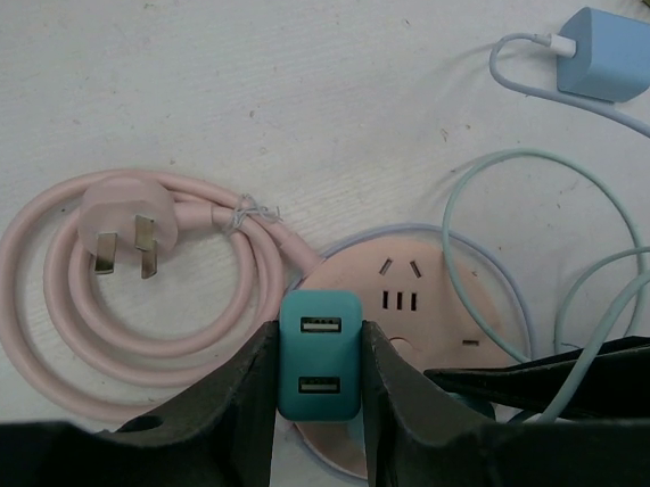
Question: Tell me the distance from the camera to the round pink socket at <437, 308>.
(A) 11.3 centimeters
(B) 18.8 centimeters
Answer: B

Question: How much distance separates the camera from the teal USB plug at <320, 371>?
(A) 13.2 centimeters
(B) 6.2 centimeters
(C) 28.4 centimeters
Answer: A

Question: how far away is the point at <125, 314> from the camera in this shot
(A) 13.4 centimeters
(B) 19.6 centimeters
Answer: B

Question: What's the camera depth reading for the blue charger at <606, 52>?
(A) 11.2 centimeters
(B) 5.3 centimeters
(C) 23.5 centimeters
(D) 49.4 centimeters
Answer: C

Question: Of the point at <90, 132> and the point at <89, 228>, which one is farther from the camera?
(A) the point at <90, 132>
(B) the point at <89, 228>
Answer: A

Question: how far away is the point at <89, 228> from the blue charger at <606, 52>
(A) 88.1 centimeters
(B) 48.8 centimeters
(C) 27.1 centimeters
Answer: C

